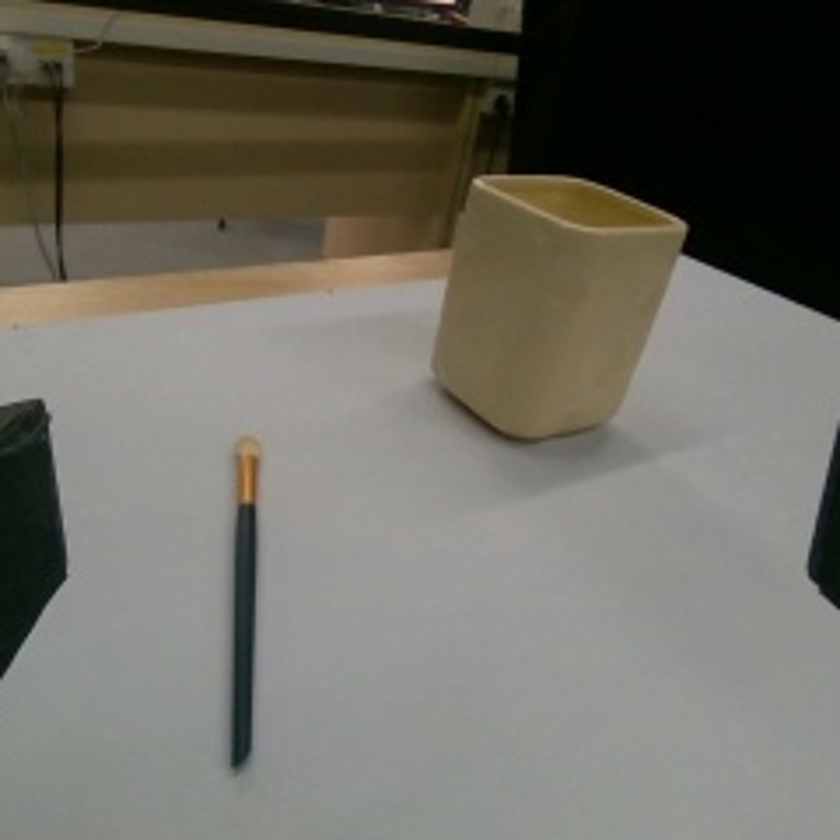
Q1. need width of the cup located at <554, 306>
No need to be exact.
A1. 4 in

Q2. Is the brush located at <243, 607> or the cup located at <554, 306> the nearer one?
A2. the brush

